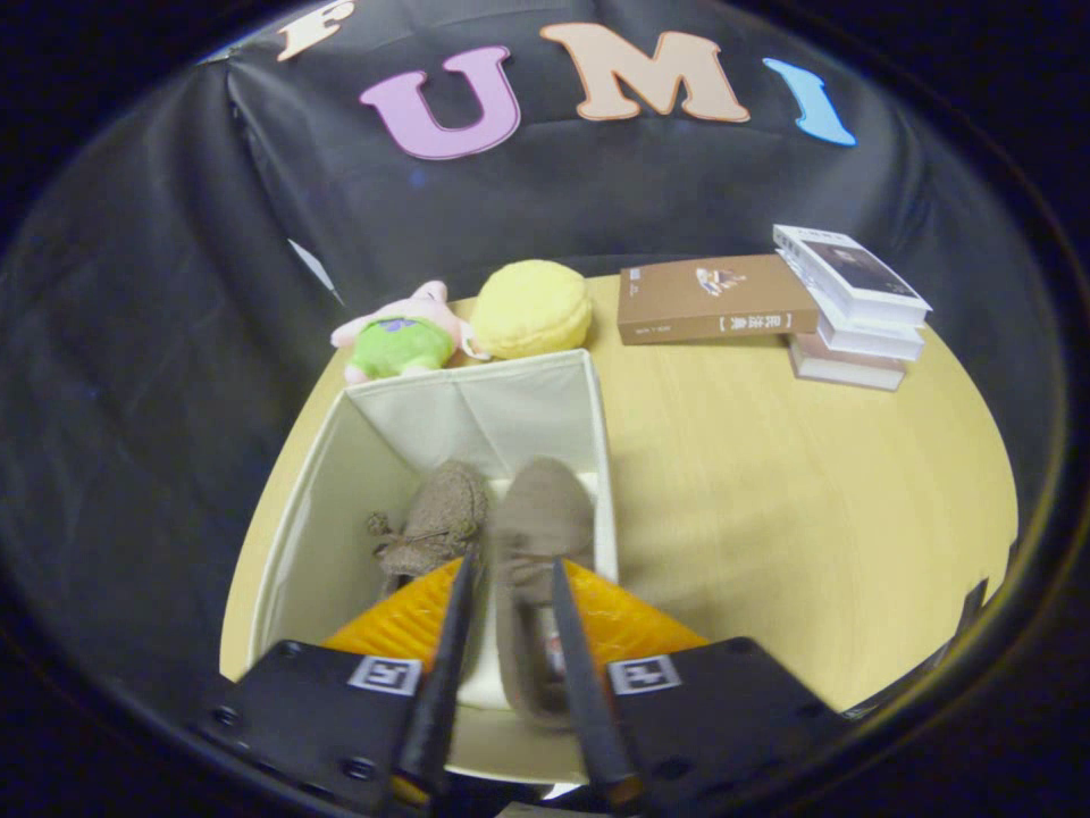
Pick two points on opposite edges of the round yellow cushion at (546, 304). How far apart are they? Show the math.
Physical size ~ 15.1 cm
Opposite edges: (470, 318), (589, 297)
Size in pixels = sqrt((589 - 470)**2 + (318 - 297)**2) = 121 px
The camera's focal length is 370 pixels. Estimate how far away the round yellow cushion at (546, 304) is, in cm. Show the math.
Depth = focal length * physical size / size in pixels = 370 * 15.1 / 121 = 46.2 cm
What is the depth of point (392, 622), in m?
0.088
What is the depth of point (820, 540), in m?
0.253
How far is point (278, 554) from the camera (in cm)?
19.4
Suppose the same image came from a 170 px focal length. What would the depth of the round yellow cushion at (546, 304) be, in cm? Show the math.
Depth = focal length * physical size / size in pixels = 170 * 15.1 / 121 = 21.2 cm
